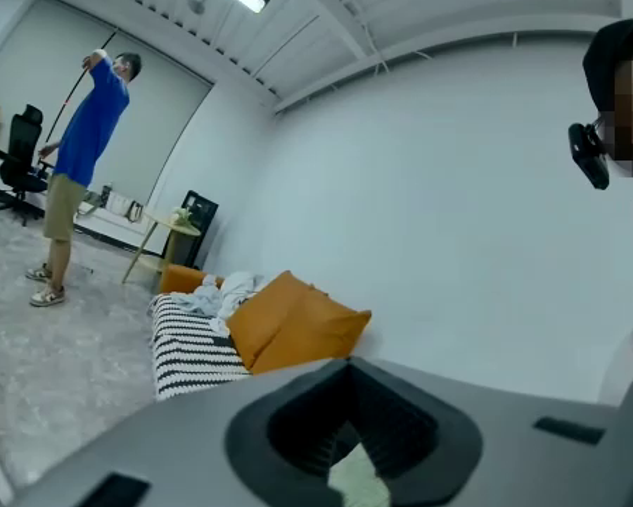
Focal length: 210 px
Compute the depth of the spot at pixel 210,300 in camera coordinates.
1170 mm

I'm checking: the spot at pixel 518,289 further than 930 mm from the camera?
no

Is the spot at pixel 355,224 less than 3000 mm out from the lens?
yes

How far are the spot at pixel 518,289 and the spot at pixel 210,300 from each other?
1427 mm

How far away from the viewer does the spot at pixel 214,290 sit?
1250 mm

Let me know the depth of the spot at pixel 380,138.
1171 mm

